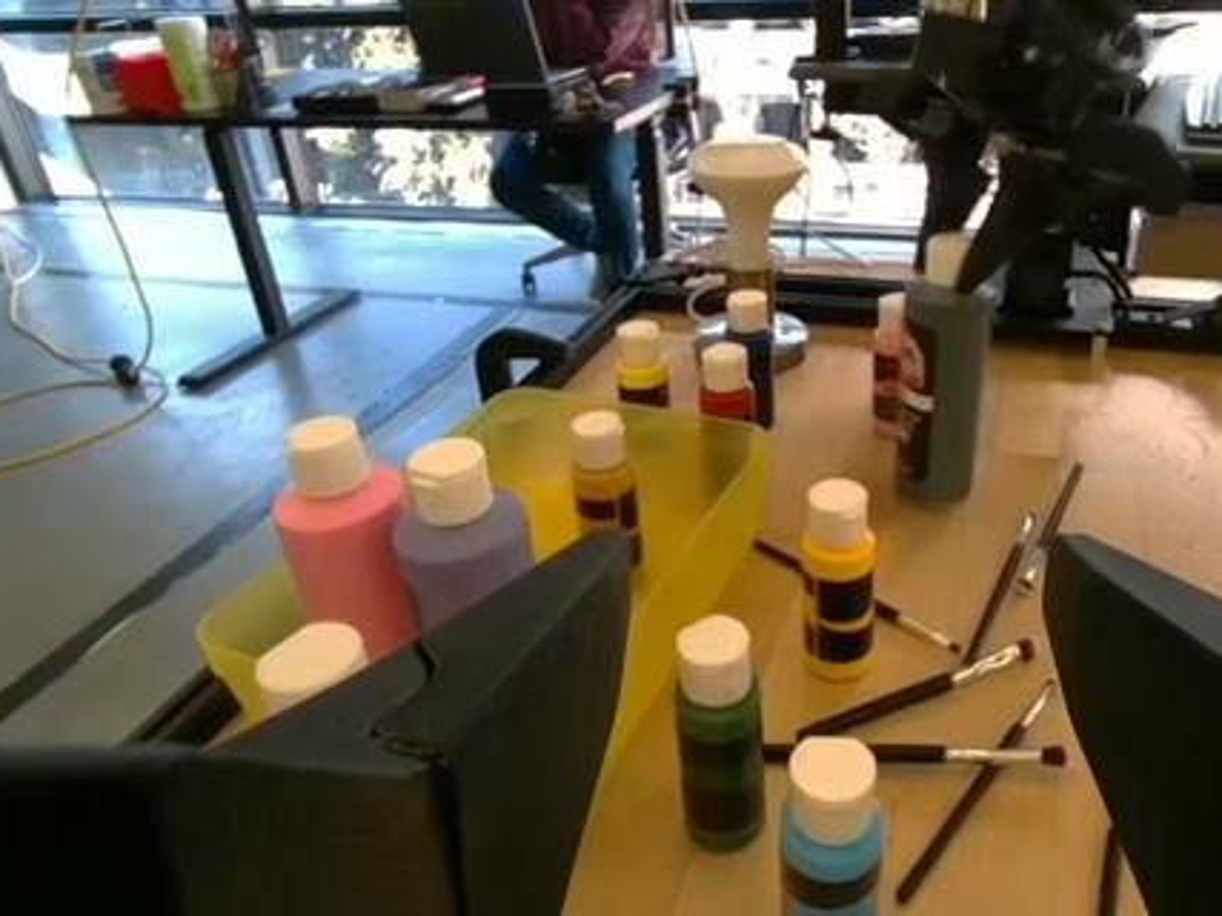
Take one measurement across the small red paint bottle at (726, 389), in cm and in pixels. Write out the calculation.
Real size ≈ 4.6 cm
Opposite edges: (726, 342), (726, 416)
Size in the image = 416 - 342 = 74 px
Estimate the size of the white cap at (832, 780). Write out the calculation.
Real size ≈ 3.1 cm
Opposite edges: (832, 739), (832, 845)
Size in the image = 845 - 739 = 106 px
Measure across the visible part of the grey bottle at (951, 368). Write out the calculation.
Real size ≈ 4.5 cm
Opposite edges: (901, 365), (981, 370)
Size in the image = √((981 - 901)² + (370 - 365)²) = 80 px
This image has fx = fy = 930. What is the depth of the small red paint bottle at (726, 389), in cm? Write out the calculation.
Distance from the camera = focal length × real size / size in the image = 930 × 4.6 / 74 = 57.8 cm
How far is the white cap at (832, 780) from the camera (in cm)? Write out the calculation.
Distance from the camera = focal length × real size / size in the image = 930 × 3.1 / 106 = 27.2 cm
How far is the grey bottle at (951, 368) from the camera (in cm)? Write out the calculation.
Distance from the camera = focal length × real size / size in the image = 930 × 4.5 / 80 = 52.3 cm
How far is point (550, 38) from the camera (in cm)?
253.9
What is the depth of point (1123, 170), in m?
0.439
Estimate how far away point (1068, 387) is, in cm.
71.5
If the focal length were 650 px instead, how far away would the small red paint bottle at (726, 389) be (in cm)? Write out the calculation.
Distance from the camera = focal length × real size / size in the image = 650 × 4.6 / 74 = 40.4 cm
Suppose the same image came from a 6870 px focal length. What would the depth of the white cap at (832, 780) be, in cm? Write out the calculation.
Distance from the camera = focal length × real size / size in the image = 6870 × 3.1 / 106 = 200.9 cm
